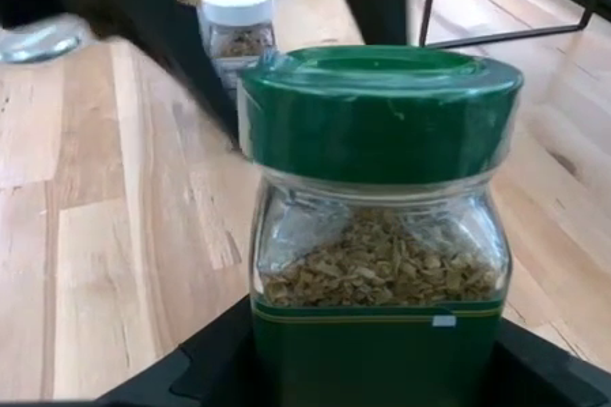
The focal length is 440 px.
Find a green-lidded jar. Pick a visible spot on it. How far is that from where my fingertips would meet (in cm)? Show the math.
Where the fingertips would meet: pixel (363, 314), depth ≈ 10.9 cm
Green-lidded jar: pixel (377, 121), depth ≈ 5.6 cm
Ahead = object depth − fingertip depth = 5.6 − 10.9 = -5.3 cm
Right of the fingertips ≈ -0.3 cm
Down from the fingertips ≈ -3.3 cm
Straight-line distance = √(ahead² + right² + down²) = √((-5.3)² + (-0.3)² + (-3.3)²) = 6.3 cm
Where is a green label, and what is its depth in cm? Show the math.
Pixel: (374, 370)
Edge pixels: (266, 390), (476, 390)
Span in pixels = 476 − 266 = 210 px
Actual span ≈ 3.7 cm
Depth = focal length × actual span / span in pixels = 440 × 3.7 / 210 = 7.8 cm
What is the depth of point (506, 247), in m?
0.07
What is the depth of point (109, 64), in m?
0.42
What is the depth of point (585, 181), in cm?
32.0
